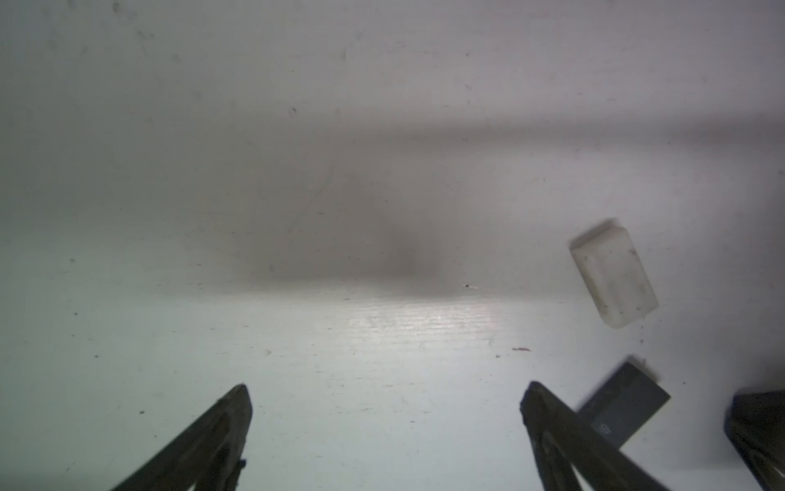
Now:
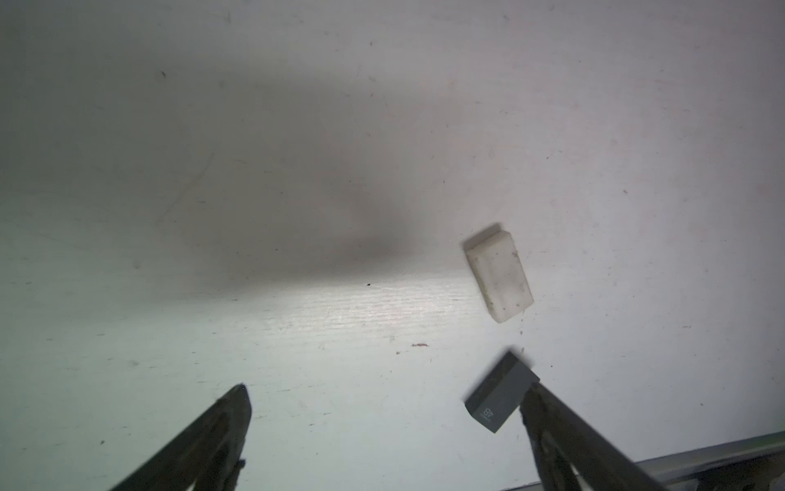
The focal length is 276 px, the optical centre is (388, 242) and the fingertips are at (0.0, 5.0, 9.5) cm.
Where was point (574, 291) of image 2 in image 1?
[714, 294]
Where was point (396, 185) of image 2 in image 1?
[493, 186]
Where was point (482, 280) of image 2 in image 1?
[593, 280]
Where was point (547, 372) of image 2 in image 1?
[678, 389]
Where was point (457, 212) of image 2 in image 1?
[560, 209]
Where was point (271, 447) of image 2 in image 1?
[376, 440]
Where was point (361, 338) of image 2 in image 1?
[460, 339]
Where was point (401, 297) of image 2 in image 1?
[500, 299]
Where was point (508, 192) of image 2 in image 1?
[621, 183]
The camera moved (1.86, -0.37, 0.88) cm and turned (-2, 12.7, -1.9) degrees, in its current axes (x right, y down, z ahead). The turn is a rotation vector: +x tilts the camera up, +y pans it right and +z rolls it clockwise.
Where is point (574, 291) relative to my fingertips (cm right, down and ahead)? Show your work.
In image 1: (714, 294)
Lens distortion: small
Corrected for the turn = (714, 294) rotated by (2, -12.7, 1.9) degrees = (594, 283)
Parallax in x = 594 - 574 = 20 px
Pixels from centre = 594 - 388 = 206 px
Depth = (focal length * move right - pixels from centre * move ahead) / parallax = (276 * 1.86 - 206 * 0.88) / 20 = (513.36 - 181.28) / 20 = 332.08 / 20 = 16.6 cm
Right of the camera = (x - centre x) * depth / focal length = (574 - 388) * 16.6 / 276 = 11.2 cm
Down from the camera = (y - centre y) * depth / focal length = (291 - 242) * 16.6 / 276 = 2.9 cm
Offset = (right, down, depth) - fingertips = (11.2, 2.9, 16.6) - (0.0, 5.0, 9.5) = (11.2, -2.1, 7.1) cm
Would closing now pinch that exact spot? no
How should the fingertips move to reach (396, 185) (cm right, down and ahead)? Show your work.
In image 1: (493, 186)
Lens distortion: small
Corrected for the turn = (493, 186) rotated by (2, -12.7, 1.9) degrees = (430, 182)
Parallax in x = 430 - 396 = 34 px
Pixels from centre = 430 - 388 = 42 px
Depth = (focal length * move right - pixels from centre * move ahead) / parallax = (276 * 1.86 - 42 * 0.88) / 34 = (513.36 - 36.96) / 34 = 476.4 / 34 = 14.0 cm
Right of the camera ≈ 0.4 cm
Down from the camera ≈ -2.7 cm
Offset = (right, down, depth) - fingertips = (0.4, -2.7, 14.0) - (0.0, 5.0, 9.5) = (0.4, -7.7, 4.5) cm
Would closing now pinch that exact spot? no
